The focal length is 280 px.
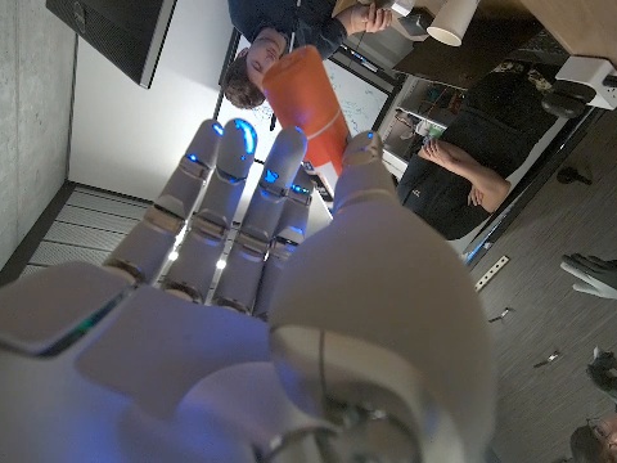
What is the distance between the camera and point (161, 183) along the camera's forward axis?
218.4 centimetres

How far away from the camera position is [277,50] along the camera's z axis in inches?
48.65

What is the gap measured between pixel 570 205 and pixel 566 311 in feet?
1.787

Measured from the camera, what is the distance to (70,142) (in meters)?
1.849

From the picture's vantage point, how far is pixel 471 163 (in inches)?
55.73

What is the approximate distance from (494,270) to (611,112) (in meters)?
0.953

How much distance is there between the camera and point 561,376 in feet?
5.547

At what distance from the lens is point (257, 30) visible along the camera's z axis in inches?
49.60

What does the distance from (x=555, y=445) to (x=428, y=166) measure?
157.2 centimetres

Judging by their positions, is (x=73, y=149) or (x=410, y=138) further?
(x=410, y=138)

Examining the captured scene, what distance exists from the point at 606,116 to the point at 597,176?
0.944ft

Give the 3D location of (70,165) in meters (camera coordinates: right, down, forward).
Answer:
(-1.740, -0.447, 1.915)

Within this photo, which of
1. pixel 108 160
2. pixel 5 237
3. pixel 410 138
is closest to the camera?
pixel 5 237

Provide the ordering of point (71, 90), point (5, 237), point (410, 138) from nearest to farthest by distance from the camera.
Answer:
point (5, 237) < point (71, 90) < point (410, 138)

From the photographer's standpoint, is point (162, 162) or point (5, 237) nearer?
point (5, 237)

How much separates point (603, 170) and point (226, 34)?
89.38 inches

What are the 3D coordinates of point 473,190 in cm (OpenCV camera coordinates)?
(75.6, -17.2, 141.4)

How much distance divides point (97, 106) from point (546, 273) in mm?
2983

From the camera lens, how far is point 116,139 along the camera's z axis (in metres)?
1.942

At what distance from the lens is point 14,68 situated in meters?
1.034

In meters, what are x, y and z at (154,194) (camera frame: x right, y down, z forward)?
(-1.257, -0.276, 2.207)

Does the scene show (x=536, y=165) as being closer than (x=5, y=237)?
No

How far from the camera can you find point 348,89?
80.96 inches
